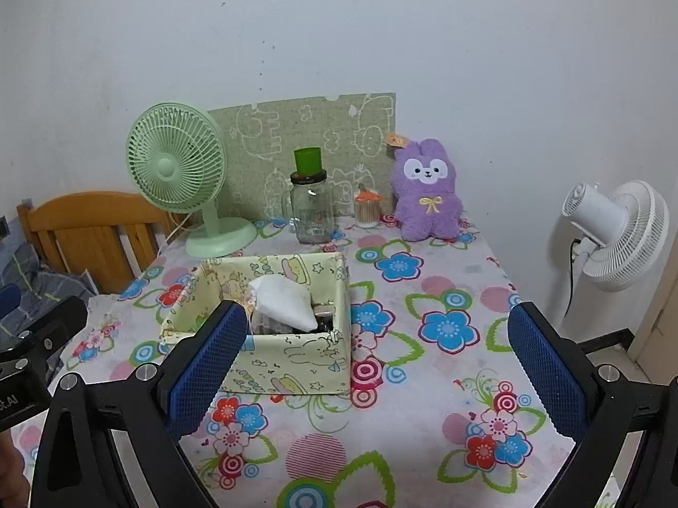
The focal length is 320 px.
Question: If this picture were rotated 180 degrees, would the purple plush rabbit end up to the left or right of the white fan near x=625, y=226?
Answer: Right.

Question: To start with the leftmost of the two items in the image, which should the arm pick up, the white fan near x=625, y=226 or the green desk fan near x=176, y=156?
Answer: The green desk fan.

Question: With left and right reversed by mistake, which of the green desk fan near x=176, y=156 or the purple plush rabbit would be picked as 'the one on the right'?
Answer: The green desk fan.

